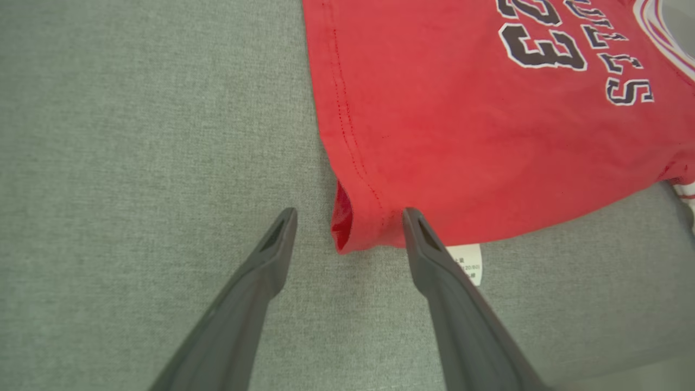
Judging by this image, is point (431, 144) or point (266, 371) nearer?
point (266, 371)

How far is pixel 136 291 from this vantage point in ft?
0.354

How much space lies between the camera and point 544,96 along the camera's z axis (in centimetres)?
16.7

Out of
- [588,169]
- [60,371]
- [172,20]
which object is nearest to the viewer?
[60,371]

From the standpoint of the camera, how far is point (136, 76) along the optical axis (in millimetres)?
126

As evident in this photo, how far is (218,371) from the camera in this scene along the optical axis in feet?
0.176

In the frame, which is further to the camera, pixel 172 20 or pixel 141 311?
pixel 172 20

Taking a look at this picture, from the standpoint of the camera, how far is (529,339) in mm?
138

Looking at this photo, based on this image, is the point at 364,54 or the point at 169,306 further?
the point at 364,54

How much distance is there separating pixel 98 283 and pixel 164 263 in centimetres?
2.7

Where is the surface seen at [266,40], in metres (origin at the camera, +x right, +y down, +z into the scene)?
(-0.043, -0.081, 0.144)

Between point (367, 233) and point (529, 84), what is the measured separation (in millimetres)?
153

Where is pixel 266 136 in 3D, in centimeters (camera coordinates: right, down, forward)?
(-3.8, -2.5, 13.0)

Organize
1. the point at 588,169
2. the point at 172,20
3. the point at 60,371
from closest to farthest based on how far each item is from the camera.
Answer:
the point at 60,371
the point at 172,20
the point at 588,169

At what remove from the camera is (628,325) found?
15.6 centimetres

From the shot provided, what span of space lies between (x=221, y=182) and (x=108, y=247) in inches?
2.12

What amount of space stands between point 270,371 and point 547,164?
0.609ft

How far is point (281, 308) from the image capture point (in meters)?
0.117

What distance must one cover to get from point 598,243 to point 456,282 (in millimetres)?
155

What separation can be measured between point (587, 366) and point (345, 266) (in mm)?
161

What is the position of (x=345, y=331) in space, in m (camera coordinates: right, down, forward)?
(0.000, 0.067, 0.121)

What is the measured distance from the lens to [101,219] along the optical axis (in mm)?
111

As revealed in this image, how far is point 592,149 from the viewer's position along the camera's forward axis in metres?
0.163
